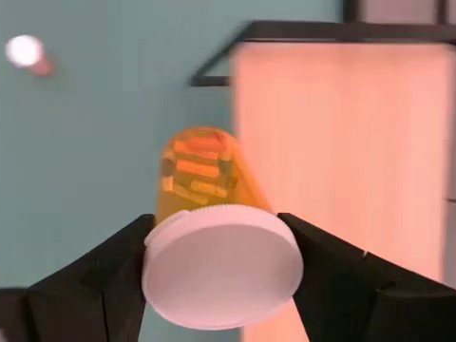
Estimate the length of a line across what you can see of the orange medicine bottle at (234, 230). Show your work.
Physical size ≈ 3.7 cm
Endpoints: (157, 223), (293, 237)
Size in pixels = √((293 − 157)² + (237 − 223)²) = 137 px
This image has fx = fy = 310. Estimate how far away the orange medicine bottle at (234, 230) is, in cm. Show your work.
Distance = focal length × physical size / size in pixels = 310 × 3.7 / 137 = 8.4 cm
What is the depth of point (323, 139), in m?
0.24
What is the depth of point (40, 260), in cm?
35.5
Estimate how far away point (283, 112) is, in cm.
23.5
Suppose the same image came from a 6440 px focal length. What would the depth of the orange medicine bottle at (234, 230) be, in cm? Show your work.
Distance = focal length × physical size / size in pixels = 6440 × 3.7 / 137 = 173.9 cm
